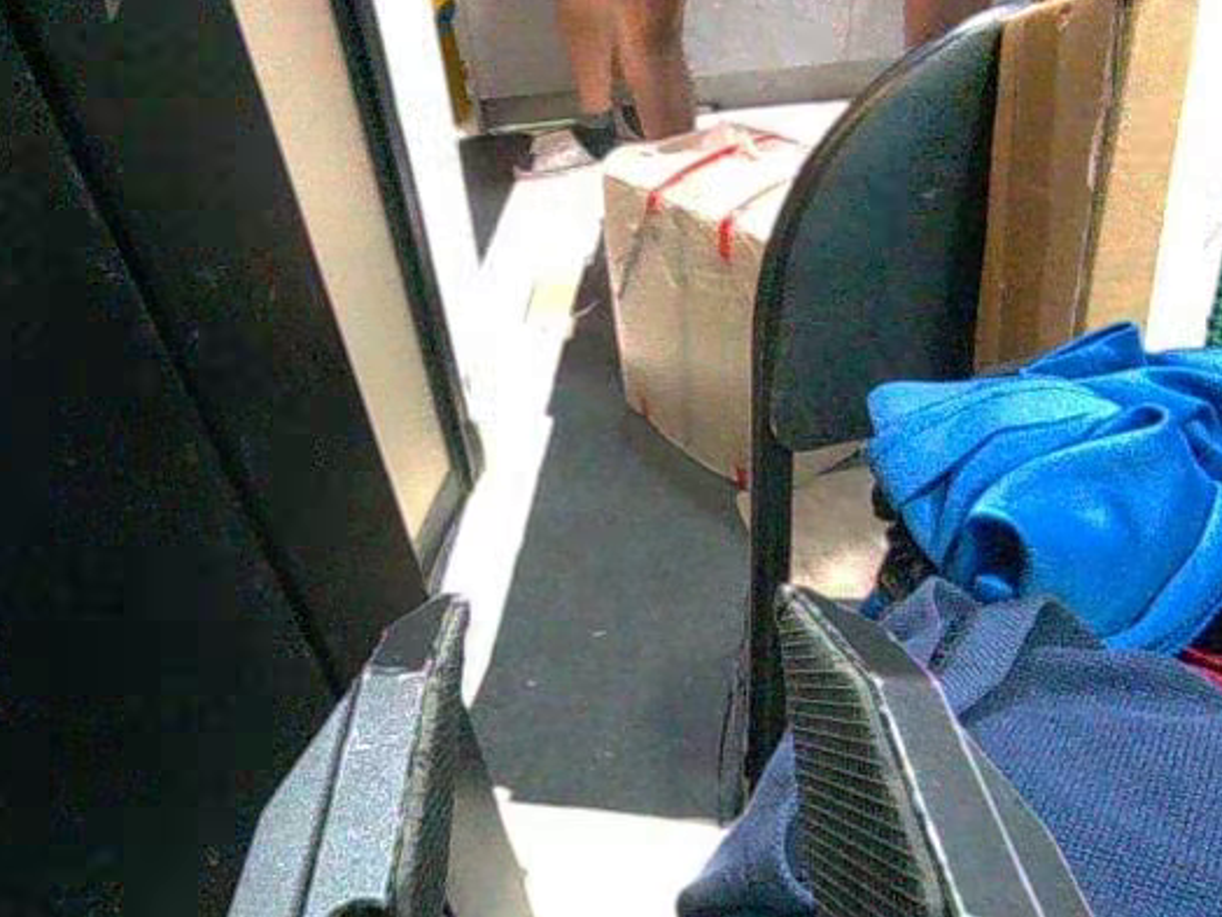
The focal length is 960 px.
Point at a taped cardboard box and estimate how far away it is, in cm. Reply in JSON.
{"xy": [691, 199], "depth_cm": 100.2}
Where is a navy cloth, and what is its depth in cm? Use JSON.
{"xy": [1115, 743], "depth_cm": 18.6}
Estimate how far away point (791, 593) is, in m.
0.11
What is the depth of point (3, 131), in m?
0.18
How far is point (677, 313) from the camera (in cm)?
110.1
